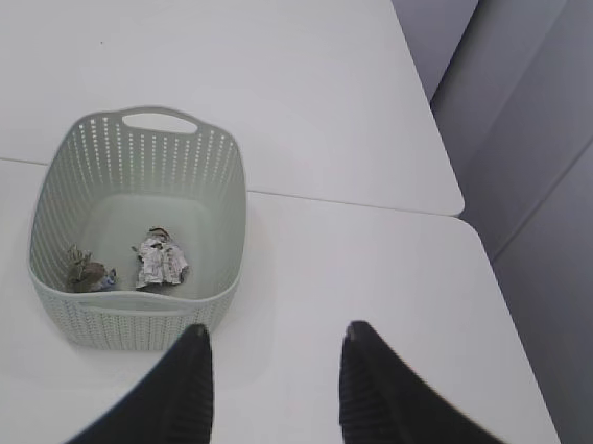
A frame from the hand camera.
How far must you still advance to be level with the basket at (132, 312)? 205 millimeters
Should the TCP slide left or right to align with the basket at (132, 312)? Left
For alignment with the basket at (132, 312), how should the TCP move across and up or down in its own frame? Left 96 millimeters, then down 127 millimeters
